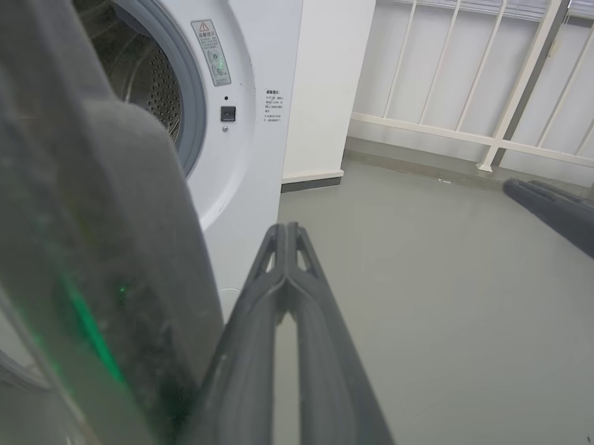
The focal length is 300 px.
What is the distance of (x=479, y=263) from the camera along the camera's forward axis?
105.1cm

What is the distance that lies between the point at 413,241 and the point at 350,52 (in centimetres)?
74.6

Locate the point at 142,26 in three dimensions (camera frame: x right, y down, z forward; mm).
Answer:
(-190, -240, 356)

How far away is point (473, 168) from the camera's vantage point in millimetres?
1826

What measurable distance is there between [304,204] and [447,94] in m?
1.13

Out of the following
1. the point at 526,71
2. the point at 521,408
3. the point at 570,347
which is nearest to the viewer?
the point at 521,408

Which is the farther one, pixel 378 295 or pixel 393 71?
pixel 393 71

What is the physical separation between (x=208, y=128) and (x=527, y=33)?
1741 mm

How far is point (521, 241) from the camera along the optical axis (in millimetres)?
1215

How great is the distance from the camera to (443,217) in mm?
1302

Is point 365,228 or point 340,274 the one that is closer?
point 340,274

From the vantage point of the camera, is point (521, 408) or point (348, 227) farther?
point (348, 227)

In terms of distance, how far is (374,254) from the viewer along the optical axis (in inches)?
40.05

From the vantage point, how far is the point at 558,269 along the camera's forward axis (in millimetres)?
1082

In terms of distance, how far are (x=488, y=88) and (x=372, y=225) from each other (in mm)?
1115

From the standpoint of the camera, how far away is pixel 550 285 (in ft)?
3.25

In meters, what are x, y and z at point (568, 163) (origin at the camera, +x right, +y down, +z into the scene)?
(1.514, -0.329, 1.661)

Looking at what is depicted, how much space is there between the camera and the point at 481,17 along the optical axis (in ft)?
4.68

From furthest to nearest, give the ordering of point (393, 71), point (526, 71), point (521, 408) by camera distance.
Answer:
point (393, 71) → point (526, 71) → point (521, 408)

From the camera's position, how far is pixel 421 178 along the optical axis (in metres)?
1.63

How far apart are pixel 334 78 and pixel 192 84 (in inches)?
34.81

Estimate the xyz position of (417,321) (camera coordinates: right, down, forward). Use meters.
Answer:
(0.311, 0.255, 0.796)

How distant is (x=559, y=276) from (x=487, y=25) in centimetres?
121.9
